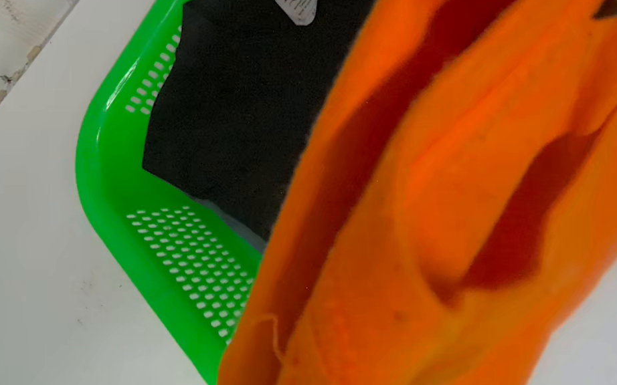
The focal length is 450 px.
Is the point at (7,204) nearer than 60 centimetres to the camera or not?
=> yes
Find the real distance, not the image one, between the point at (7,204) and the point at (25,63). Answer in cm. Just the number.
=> 15.5
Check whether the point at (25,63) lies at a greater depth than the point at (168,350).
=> yes
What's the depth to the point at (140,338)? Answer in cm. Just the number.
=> 38.3
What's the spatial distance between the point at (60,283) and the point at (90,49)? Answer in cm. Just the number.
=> 22.0
